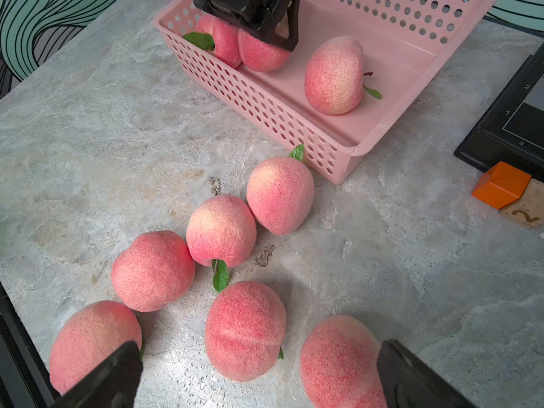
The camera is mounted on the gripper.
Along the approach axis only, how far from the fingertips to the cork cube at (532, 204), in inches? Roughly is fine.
about 6 inches
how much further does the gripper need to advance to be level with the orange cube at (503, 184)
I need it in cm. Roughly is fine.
about 17 centimeters
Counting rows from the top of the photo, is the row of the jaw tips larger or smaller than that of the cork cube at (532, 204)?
larger
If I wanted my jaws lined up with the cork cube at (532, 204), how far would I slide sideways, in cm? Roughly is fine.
27 centimeters to the right
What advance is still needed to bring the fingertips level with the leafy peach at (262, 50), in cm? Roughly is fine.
about 30 centimeters
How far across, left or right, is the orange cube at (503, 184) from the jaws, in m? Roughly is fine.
0.25 meters to the right
